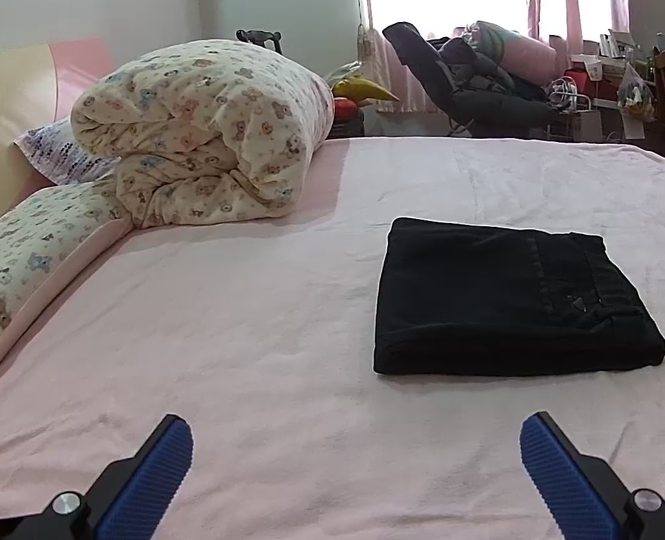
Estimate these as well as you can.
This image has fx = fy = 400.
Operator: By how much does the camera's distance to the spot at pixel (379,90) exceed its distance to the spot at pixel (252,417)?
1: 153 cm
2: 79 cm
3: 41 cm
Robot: 1
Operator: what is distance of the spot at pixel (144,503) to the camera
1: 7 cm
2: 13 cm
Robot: 1
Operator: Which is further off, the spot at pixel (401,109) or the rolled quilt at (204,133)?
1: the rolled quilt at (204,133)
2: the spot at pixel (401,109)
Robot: 2
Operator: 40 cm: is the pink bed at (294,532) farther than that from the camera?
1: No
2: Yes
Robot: 1
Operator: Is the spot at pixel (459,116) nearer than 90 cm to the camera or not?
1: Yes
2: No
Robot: 2
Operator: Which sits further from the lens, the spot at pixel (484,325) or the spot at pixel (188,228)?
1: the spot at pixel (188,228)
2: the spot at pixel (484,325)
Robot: 1
